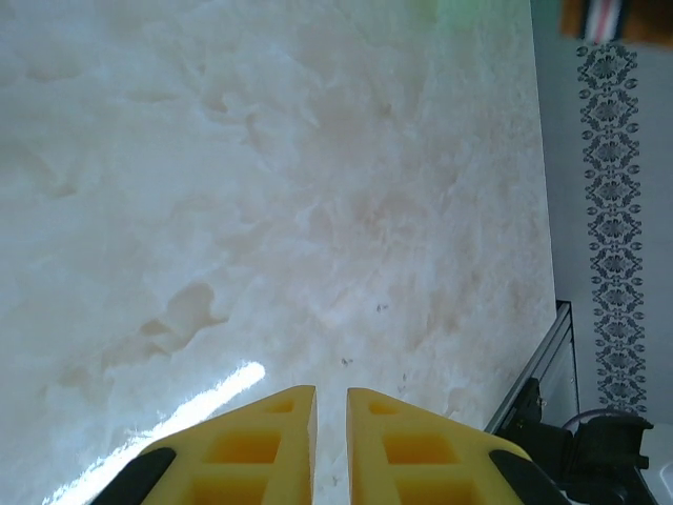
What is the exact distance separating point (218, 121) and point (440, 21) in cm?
27.2

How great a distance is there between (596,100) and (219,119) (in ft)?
2.017

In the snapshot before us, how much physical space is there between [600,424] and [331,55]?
47.6 centimetres

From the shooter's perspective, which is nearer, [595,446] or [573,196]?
[595,446]

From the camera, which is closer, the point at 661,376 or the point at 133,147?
the point at 133,147

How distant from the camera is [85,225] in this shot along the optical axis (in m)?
0.170

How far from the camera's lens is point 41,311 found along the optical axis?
6.27 inches

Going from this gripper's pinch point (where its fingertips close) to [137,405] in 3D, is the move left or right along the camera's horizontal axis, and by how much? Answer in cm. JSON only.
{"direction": "left", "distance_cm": 8.8}

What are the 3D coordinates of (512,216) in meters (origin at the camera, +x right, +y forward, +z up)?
(0.231, 0.520, 0.050)

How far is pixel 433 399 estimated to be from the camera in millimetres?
383

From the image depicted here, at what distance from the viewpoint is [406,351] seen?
1.138 feet

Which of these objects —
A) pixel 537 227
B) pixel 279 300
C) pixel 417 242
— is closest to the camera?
pixel 279 300

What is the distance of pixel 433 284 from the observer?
378 millimetres

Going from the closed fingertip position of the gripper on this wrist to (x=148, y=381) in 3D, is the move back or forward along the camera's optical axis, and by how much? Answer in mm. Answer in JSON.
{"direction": "forward", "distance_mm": 97}

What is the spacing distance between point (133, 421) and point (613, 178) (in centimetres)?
70.5

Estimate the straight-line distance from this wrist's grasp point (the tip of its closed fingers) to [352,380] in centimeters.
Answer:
21.1

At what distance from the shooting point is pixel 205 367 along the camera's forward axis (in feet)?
0.694

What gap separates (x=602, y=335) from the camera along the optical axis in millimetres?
709

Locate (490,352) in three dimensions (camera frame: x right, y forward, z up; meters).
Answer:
(0.186, 0.477, -0.112)

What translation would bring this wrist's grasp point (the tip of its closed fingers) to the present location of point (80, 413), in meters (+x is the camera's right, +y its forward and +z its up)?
(-0.104, 0.076, -0.031)

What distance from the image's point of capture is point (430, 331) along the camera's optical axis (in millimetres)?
376

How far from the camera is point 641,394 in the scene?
0.699 metres

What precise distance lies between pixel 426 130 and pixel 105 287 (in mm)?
290

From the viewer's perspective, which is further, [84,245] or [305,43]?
[305,43]

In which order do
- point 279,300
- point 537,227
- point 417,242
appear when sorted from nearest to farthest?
point 279,300
point 417,242
point 537,227

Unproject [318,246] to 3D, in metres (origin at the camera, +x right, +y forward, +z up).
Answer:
(-0.007, 0.269, 0.006)
